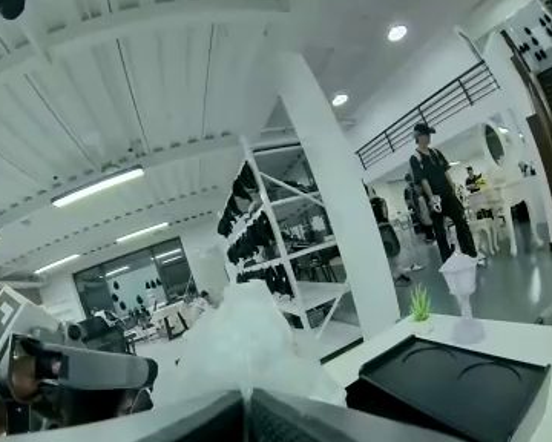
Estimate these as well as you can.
Query: Depth estimate for the surface at x=315, y=197, please. Answer in metres.
Result: 1.93 meters
Query: How far does the camera sit from the surface at x=347, y=338 (metres)?
Result: 1.78 meters
Query: Give me the depth of the surface at x=233, y=149. Answer in metres.
Result: 3.41 meters
Query: How much depth separates the surface at x=106, y=161 from the surface at x=124, y=293 (metres)?
Result: 1.81 meters
Query: Depth comparison between the surface at x=167, y=120 and the surface at x=144, y=212: which is farther?
Result: The surface at x=144, y=212
Query: How far apart, point to point, are the surface at x=106, y=161 and the surface at x=144, y=212 (metres)?
Result: 2.01 meters
